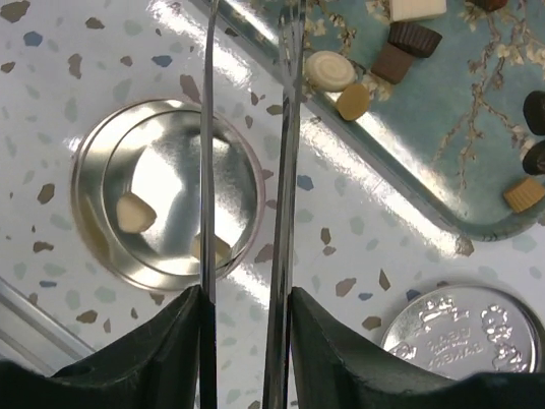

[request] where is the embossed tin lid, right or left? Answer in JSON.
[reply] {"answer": "right"}
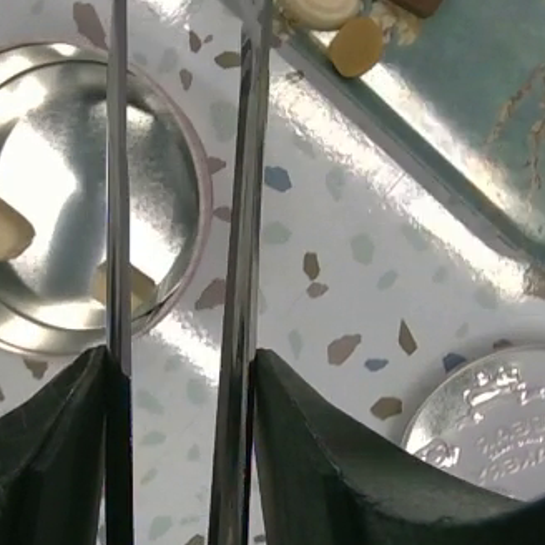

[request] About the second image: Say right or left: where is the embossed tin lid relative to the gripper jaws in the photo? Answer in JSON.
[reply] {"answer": "right"}
